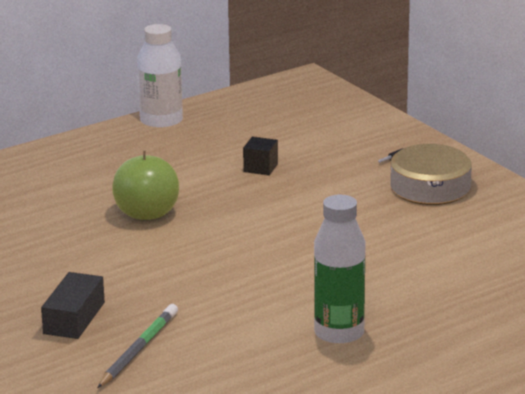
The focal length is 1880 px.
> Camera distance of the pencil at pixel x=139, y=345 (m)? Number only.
1.7
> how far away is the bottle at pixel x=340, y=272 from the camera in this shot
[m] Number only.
1.7
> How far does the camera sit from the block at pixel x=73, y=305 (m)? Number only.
1.7
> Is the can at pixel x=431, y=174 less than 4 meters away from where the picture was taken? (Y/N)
Y
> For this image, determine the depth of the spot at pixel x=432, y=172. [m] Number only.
2.0
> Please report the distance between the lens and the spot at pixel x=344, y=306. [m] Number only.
1.7
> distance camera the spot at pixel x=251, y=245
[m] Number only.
1.9
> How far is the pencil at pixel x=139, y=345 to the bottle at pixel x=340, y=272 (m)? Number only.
0.2
